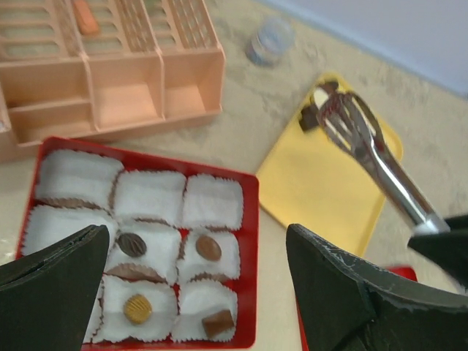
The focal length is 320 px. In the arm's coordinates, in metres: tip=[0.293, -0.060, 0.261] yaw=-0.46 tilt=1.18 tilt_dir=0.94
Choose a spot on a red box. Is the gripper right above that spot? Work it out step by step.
Red box: at (135, 160)
Where the gripper would land: (123, 259)
Error right in the picture: about 0.000 m
Error up in the picture: about 0.110 m
Picture right, in the arm's axes = (cos(yaw), sin(yaw)) = (cos(-0.46), sin(-0.46)) = (0.896, -0.444)
Picture up, in the arm's axes = (-sin(yaw), cos(yaw)) = (0.444, 0.896)
Move = error right * picture right + error up * picture up = 0.000 * (0.896, -0.444) + 0.110 * (0.444, 0.896) = (0.049, 0.099) m
Target = tip + move = (0.293, -0.060) + (0.049, 0.099) = (0.342, 0.039) m
Distance to move = sqrt(0.049^2 + 0.099^2) = 0.110 m
Lined up (within 0.02 m)? 0.110 >= 0.02, so no
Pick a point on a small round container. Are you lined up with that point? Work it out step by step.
Small round container: at (270, 42)
Where the gripper would land: (123, 259)
Error right in the picture: about 0.185 m
Error up in the picture: about 0.326 m
Picture right, in the arm's axes = (cos(yaw), sin(yaw)) = (cos(-0.46), sin(-0.46)) = (0.896, -0.444)
Picture up, in the arm's axes = (-sin(yaw), cos(yaw)) = (0.444, 0.896)
Move = error right * picture right + error up * picture up = 0.185 * (0.896, -0.444) + 0.326 * (0.444, 0.896) = (0.311, 0.210) m
Target = tip + move = (0.293, -0.060) + (0.311, 0.210) = (0.604, 0.150) m
Distance to move = sqrt(0.311^2 + 0.210^2) = 0.375 m
Lined up (within 0.02 m)? 0.375 >= 0.02, so no
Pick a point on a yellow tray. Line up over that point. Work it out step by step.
Yellow tray: at (320, 194)
Where the gripper would land: (123, 259)
Error right in the picture: about 0.297 m
Error up in the picture: about 0.109 m
Picture right, in the arm's axes = (cos(yaw), sin(yaw)) = (cos(-0.46), sin(-0.46)) = (0.896, -0.444)
Picture up, in the arm's axes = (-sin(yaw), cos(yaw)) = (0.444, 0.896)
Move = error right * picture right + error up * picture up = 0.297 * (0.896, -0.444) + 0.109 * (0.444, 0.896) = (0.315, -0.034) m
Target = tip + move = (0.293, -0.060) + (0.315, -0.034) = (0.608, -0.094) m
Distance to move = sqrt(0.315^2 + (-0.034)^2) = 0.317 m
Lined up already (within 0.02 m)? 0.317 >= 0.02, so no
